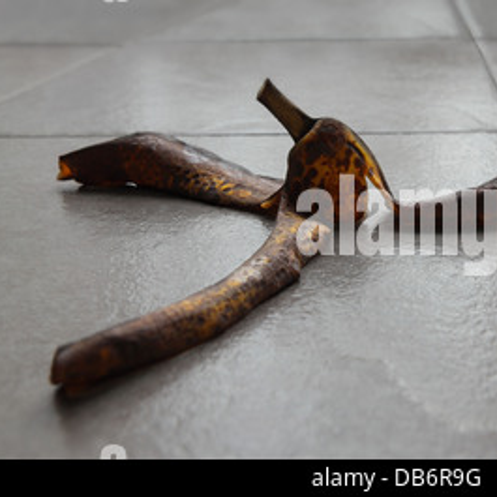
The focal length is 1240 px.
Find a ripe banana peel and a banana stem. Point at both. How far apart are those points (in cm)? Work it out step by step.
Ripe banana peel: pixel (321, 171), depth ≈ 50.8 cm
Banana stem: pixel (286, 111), depth ≈ 51.1 cm
Offset in the image plane ≈ 2.9 cm
Depth offset = 51.1 - 50.8 = 0.3 cm
Distance = √(offset in the image plane² + depth offset²) = √(2.9² + 0.3²) = 2.9 cm
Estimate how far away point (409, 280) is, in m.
0.489
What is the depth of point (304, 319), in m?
0.460
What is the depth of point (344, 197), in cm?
51.6
